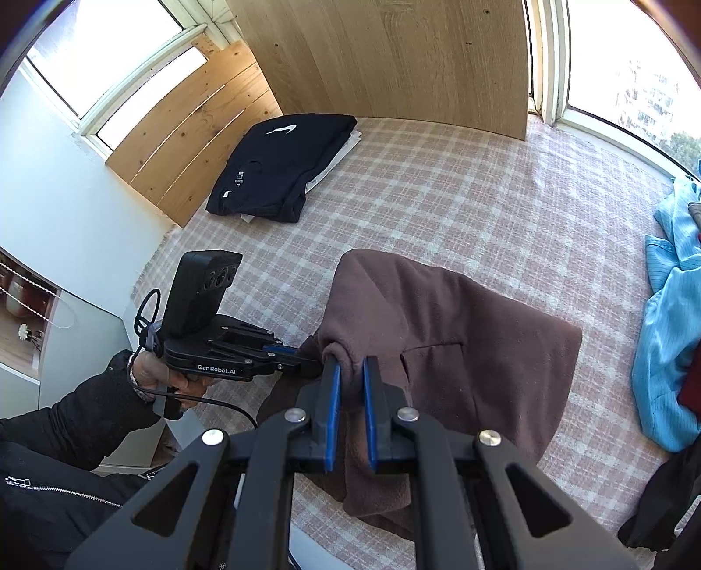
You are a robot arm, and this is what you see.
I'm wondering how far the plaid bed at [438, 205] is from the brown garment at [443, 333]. 180mm
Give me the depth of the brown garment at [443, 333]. 221mm
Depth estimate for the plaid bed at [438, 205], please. 320mm
